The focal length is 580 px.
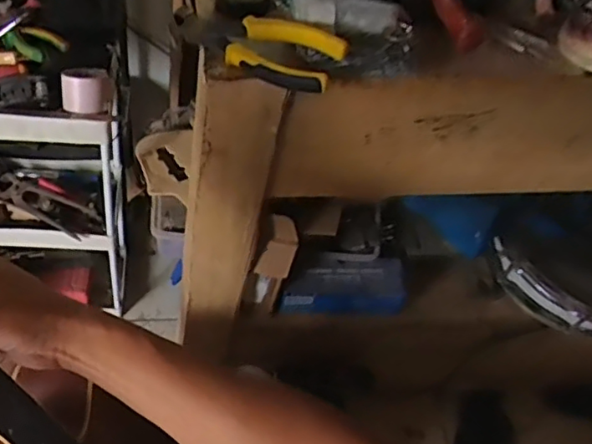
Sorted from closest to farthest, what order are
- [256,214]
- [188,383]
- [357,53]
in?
1. [188,383]
2. [357,53]
3. [256,214]

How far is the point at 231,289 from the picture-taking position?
31.93 inches

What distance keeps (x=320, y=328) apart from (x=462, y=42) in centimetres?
49.4

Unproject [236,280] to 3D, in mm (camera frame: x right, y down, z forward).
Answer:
(-85, 83, 797)

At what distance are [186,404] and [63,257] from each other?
884mm

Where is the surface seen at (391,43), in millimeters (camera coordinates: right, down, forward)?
(73, -146, 565)

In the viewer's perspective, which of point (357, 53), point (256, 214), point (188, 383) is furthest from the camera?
point (256, 214)

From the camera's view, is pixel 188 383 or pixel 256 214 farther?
pixel 256 214

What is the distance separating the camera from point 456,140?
2.206ft

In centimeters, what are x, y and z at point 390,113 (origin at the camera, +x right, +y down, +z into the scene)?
(8.3, -9.8, 62.1)

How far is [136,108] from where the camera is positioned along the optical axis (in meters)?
1.246

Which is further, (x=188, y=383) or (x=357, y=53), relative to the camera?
(x=357, y=53)

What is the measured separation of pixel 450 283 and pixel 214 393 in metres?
0.649

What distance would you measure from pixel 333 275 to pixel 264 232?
0.656 feet

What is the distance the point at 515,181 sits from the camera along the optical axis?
2.427 ft

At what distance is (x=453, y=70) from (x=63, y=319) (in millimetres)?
427

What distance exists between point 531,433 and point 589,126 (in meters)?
0.727

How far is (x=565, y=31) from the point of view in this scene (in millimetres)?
636

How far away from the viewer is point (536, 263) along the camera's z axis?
98.4 cm

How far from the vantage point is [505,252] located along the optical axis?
3.288 feet

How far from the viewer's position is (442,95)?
619mm

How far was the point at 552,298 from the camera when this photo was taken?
37.77 inches
